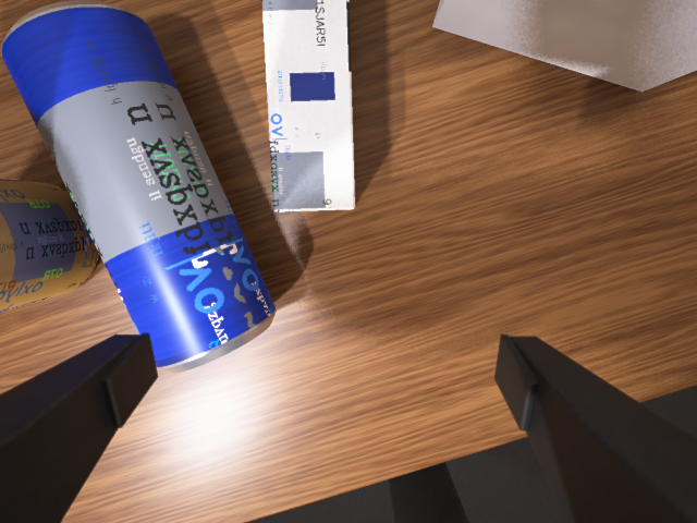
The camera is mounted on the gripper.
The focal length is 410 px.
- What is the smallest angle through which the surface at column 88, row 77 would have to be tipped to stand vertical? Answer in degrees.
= 72
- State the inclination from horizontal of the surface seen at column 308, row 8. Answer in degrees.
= 0
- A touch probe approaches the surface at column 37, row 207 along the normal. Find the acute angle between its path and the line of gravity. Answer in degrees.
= 90
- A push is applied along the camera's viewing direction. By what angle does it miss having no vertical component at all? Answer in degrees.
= 83
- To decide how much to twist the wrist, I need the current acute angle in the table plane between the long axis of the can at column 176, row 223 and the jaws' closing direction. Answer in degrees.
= 67
